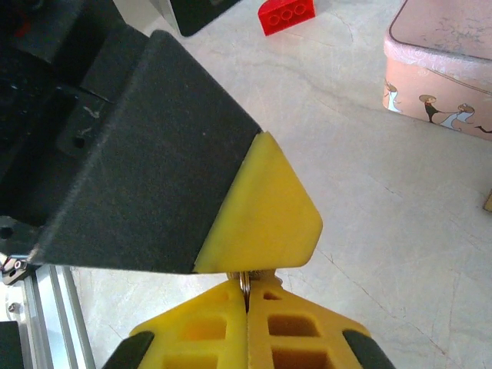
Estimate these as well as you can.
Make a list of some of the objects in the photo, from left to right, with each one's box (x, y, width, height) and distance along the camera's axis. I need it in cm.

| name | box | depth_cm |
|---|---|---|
| pink tin box | [384, 0, 108, 140] | 20.3 |
| wooden block | [484, 191, 8, 21] | 22.6 |

